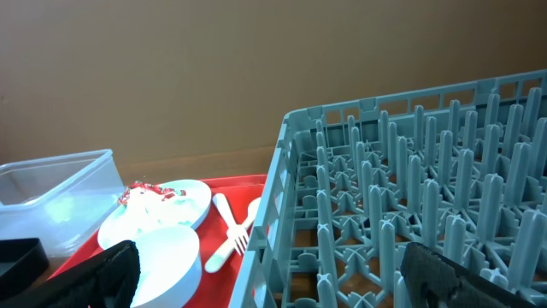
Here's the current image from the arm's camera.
How far back from the lens is the point at (483, 123)?
[A] 46 centimeters
[B] 72 centimeters
[A] 46 centimeters
Would you say the point at (19, 17) lies more than 42 centimeters from where the camera is?
[A] Yes
[B] No
[A] Yes
What's the depth of the point at (338, 154) in this frame?
[A] 52 centimeters
[B] 339 centimeters
[C] 98 centimeters
[D] 182 centimeters
[A] 52 centimeters
Of the two, the point at (213, 129) and the point at (357, 111), which one is farther back?
[A] the point at (213, 129)
[B] the point at (357, 111)
[A] the point at (213, 129)
